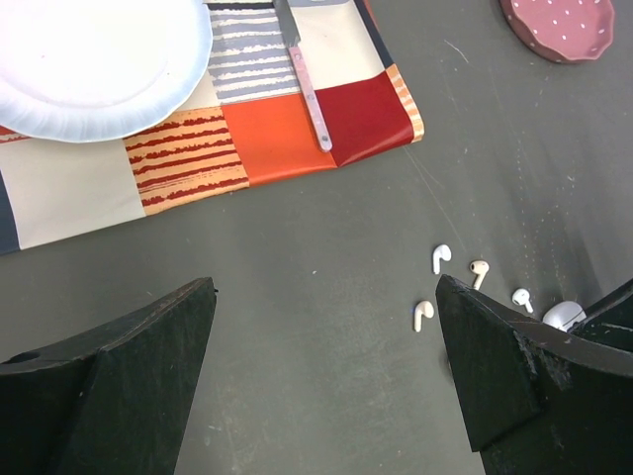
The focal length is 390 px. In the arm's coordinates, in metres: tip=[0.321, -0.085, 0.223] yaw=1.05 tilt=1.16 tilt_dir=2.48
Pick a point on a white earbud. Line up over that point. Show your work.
White earbud: at (442, 252)
Where the gripper would land: (255, 318)
Error right in the image ≈ 0.192 m
Error up in the image ≈ 0.070 m
Image right, in the arm's axes = (cos(yaw), sin(yaw)) = (cos(1.05), sin(1.05)) = (0.498, 0.867)
Image up, in the arm's axes = (-sin(yaw), cos(yaw)) = (-0.867, 0.498)
Move = error right × image right + error up × image up = 0.192 × (0.498, 0.867) + 0.070 × (-0.867, 0.498) = (0.035, 0.201) m
New position = tip + move = (0.321, -0.085) + (0.035, 0.201) = (0.356, 0.116) m
Distance to move = √(0.035² + 0.201²) = 0.204 m
Lined up before moving (within 0.02 m)? 0.204 ≥ 0.02, so no
